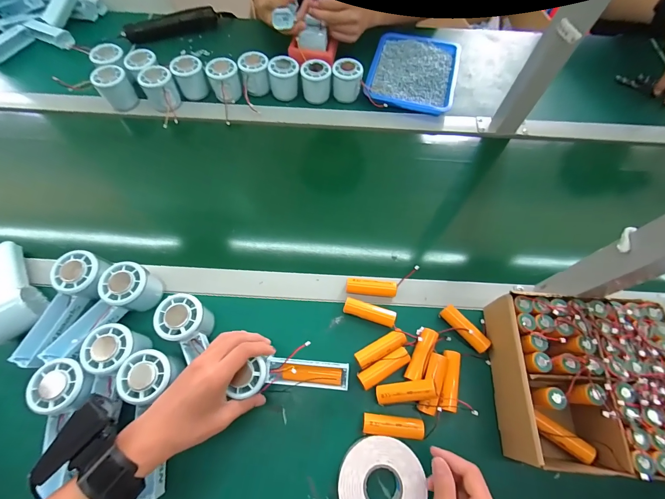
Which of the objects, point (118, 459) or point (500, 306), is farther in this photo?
point (500, 306)

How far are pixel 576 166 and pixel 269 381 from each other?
50.95 inches

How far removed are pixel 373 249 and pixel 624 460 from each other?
0.976 meters

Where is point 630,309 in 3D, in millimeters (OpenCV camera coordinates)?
(357, 72, 372)

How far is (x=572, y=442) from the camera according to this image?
0.350m

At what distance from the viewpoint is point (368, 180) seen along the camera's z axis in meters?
1.190

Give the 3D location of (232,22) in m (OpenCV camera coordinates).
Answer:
(-0.238, -0.537, 0.735)

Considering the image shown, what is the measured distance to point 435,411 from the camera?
14.88 inches

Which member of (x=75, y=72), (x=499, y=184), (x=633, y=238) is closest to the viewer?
(x=633, y=238)

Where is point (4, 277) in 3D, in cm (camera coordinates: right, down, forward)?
(-45.4, 3.8, 42.9)

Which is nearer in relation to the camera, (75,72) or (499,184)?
(75,72)

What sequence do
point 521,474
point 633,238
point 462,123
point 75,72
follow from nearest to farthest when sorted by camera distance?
point 633,238, point 521,474, point 462,123, point 75,72

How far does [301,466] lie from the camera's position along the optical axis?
36.8 centimetres

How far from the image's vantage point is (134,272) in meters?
0.403

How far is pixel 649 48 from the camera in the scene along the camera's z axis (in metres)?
0.690

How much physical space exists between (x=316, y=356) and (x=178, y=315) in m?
0.184

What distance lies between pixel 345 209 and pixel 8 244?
38.06 inches

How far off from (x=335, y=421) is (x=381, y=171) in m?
0.940

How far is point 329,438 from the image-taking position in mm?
383

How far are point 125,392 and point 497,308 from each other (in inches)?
17.86

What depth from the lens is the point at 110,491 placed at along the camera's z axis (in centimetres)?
26.0

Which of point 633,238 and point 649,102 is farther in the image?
point 649,102

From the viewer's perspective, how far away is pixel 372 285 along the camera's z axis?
44.5 centimetres
